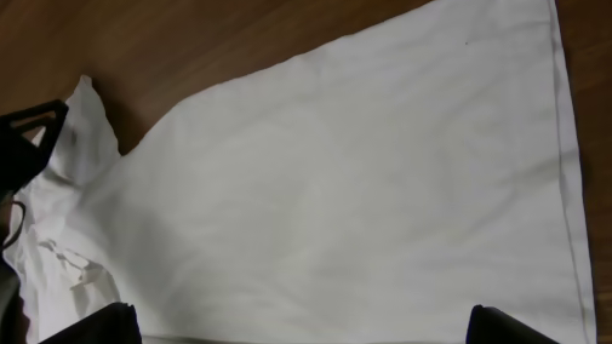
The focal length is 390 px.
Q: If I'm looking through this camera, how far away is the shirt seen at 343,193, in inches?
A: approx. 12.3 inches
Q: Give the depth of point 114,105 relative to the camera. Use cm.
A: approx. 43.9 centimetres
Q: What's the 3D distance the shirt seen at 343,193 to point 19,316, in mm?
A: approx. 588 millimetres
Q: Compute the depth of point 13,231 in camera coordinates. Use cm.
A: approx. 57.3 centimetres
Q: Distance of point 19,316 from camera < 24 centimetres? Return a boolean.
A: false
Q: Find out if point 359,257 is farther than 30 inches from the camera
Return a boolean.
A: false
